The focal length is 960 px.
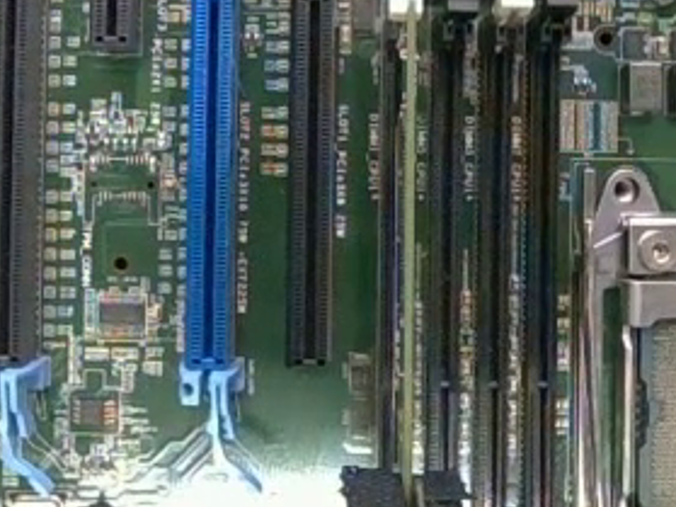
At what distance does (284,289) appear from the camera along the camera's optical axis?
205 mm

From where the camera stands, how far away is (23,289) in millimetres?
202

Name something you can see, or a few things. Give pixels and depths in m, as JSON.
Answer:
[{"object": "ram", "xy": [398, 258], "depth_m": 0.202}]

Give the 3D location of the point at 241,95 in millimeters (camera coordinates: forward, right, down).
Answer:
(202, -21, -34)

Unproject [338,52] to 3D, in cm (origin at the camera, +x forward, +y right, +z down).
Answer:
(20.0, 0.0, -4.3)

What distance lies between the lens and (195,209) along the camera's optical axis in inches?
7.84

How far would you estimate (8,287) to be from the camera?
0.661 ft

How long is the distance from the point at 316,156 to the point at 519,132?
0.143 feet

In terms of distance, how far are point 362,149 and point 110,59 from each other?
0.187 feet

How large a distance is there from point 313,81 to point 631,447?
0.10 meters

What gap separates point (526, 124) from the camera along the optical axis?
0.20m

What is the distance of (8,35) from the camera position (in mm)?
196

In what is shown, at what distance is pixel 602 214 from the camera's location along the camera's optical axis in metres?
0.20

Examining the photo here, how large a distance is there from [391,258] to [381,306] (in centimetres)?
1.0

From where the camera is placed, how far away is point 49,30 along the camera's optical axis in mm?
200
